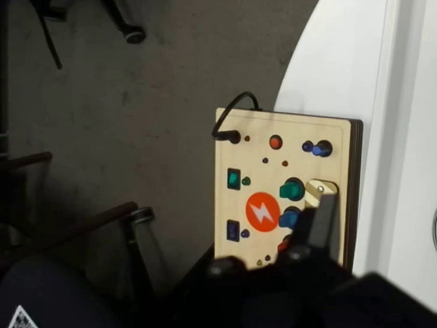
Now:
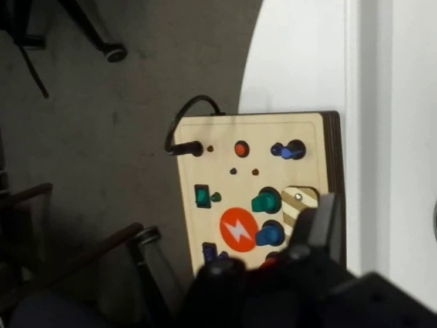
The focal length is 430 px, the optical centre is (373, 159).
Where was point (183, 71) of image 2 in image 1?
[199, 61]
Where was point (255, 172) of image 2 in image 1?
[285, 163]
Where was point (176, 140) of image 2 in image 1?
[220, 127]
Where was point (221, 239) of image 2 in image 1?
[245, 218]
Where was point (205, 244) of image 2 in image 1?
[229, 221]
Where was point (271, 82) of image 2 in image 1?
[307, 88]
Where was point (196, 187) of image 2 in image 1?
[229, 170]
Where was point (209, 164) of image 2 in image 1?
[244, 151]
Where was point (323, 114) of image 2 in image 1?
[351, 122]
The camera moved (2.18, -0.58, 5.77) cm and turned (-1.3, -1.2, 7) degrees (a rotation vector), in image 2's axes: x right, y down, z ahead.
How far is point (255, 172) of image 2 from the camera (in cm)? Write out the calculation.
Same point in image 1: (285, 163)
Lens distortion: small
Corrected for the turn = (285, 163) rotated by (1.3, 1.2, -7) degrees = (295, 163)
Disparity in x = 295 - 255 = 40 px
Pixels from centre = 295 - 373 = -78 px
Depth = (focal length * move right - pixels from centre * move ahead) / disparity = (430 * 2.18 - (-78) * 5.77) / 40 = (937.4 - (-450.06)) / 40 = 1387.46 / 40 = 34.7 cm
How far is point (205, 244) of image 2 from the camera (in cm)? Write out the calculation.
Same point in image 1: (229, 221)
Lens distortion: small
Corrected for the turn = (229, 221) rotated by (1.3, 1.2, -7) degrees = (247, 227)
Disparity in x = 247 - 205 = 42 px
Pixels from centre = 247 - 373 = -126 px
Depth = (focal length * move right - pixels from centre * move ahead) / disparity = (430 * 2.18 - (-126) * 5.77) / 42 = (937.4 - (-727.02)) / 42 = 1664.42 / 42 = 39.6 cm
